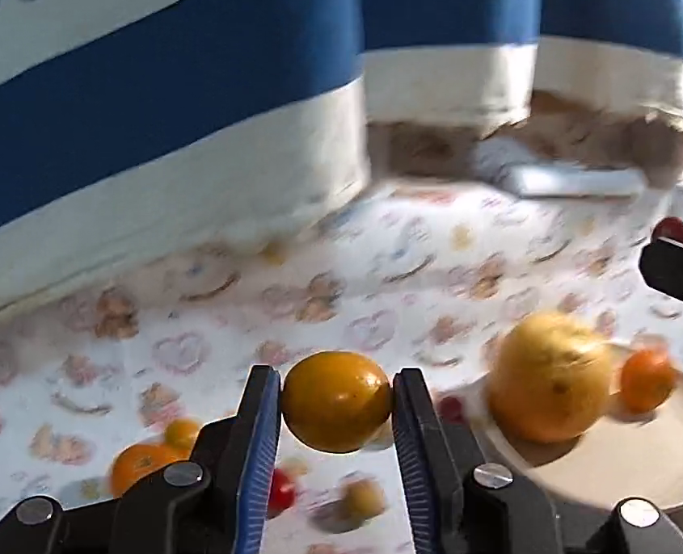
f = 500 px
- the spot at pixel 440,52 distance from lens (cm): 25
- the spot at pixel 105,239 observed depth (cm): 21
- the spot at pixel 59,431 vs the spot at pixel 461,459 closest: spot at pixel 461,459
- camera-to-spot at pixel 170,410 distance (cm): 32
- Distance (the spot at pixel 59,431, the spot at pixel 105,239) (cm): 17
- the spot at pixel 462,101 distance from viewpoint (cm): 26
- distance from camera to the spot at pixel 400,116 (cm): 28
